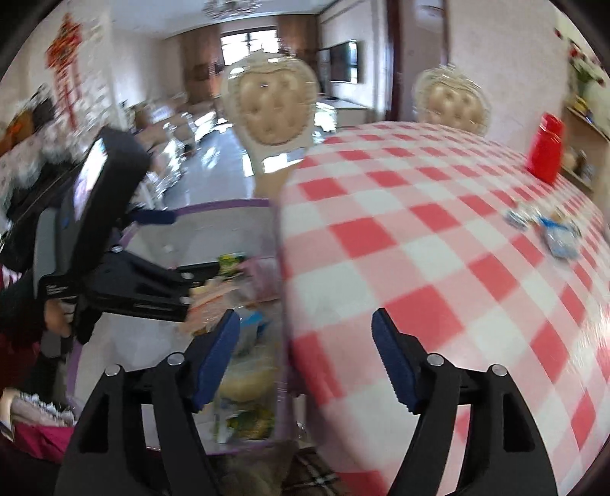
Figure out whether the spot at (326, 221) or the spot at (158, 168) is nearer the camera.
The spot at (326, 221).
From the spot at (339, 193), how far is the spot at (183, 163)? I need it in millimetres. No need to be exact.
Approximately 2718 millimetres.
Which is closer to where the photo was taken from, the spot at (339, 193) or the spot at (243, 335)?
The spot at (243, 335).
